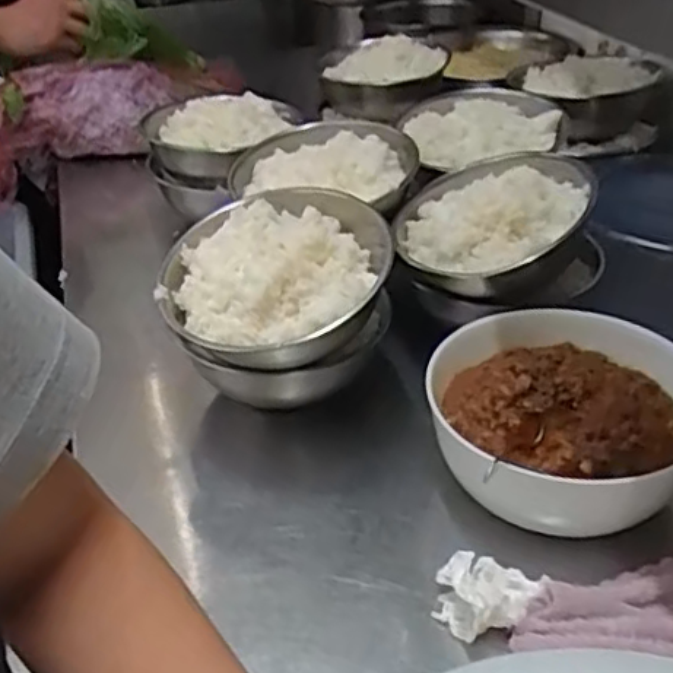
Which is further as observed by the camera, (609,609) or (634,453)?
(634,453)

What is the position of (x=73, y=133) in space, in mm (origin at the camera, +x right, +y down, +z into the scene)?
(-350, -270, 1131)

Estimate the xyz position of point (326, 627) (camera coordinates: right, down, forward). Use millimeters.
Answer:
(-6, 171, 490)

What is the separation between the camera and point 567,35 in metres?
1.149

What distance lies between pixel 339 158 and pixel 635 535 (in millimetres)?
444

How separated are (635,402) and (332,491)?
0.221 meters

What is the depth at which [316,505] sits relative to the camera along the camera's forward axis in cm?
58.3

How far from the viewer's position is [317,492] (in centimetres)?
59.7

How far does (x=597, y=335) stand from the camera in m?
0.614

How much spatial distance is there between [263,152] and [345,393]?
0.267 meters

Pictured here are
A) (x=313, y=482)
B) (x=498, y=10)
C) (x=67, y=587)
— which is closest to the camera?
(x=67, y=587)

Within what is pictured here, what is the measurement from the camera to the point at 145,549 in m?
0.369

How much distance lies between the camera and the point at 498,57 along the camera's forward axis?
1.218 metres

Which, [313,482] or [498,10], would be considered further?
[498,10]

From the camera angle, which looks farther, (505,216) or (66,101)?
(66,101)

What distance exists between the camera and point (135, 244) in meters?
1.228

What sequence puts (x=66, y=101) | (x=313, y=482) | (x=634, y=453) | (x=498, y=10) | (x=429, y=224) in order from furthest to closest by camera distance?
(x=498, y=10), (x=66, y=101), (x=429, y=224), (x=313, y=482), (x=634, y=453)

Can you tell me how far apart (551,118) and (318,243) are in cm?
36.5

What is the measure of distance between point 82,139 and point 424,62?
0.463 metres

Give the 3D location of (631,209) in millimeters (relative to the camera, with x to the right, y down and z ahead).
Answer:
(282, -121, 799)

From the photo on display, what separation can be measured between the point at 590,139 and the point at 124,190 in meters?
0.642

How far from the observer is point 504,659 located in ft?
1.482

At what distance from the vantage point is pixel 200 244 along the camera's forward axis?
642 mm
